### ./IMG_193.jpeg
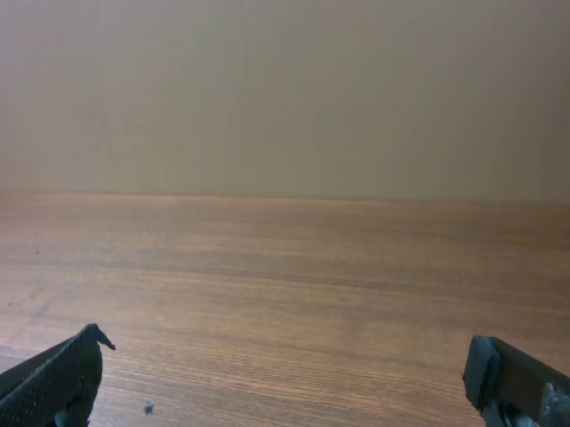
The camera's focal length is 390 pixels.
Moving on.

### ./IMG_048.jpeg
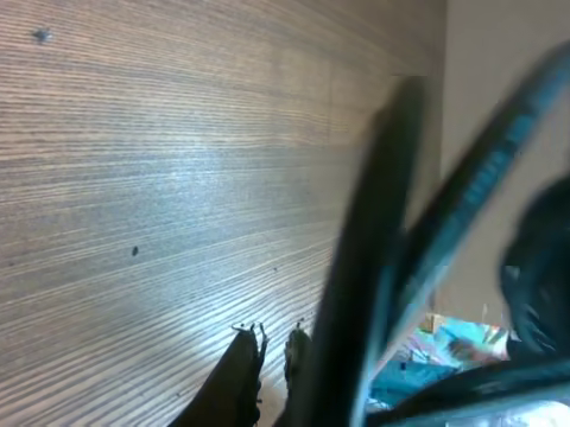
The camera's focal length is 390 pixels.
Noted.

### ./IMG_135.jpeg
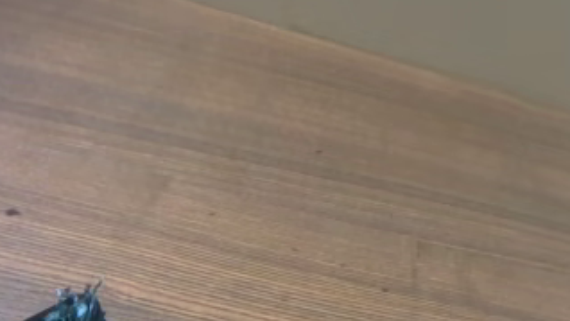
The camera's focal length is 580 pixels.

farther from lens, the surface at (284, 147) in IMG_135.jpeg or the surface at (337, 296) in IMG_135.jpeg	The surface at (284, 147) in IMG_135.jpeg.
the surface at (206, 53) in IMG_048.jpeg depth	12.3 inches.
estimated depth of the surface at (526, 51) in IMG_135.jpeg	23.0 inches.
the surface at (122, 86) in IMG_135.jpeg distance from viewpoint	18.0 inches.
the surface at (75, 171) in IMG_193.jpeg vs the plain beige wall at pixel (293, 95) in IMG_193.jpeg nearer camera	The plain beige wall at pixel (293, 95) in IMG_193.jpeg.
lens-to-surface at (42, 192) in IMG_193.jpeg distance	30.3 inches.
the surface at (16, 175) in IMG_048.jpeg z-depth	8.3 inches.
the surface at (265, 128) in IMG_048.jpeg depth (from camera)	14.9 inches.
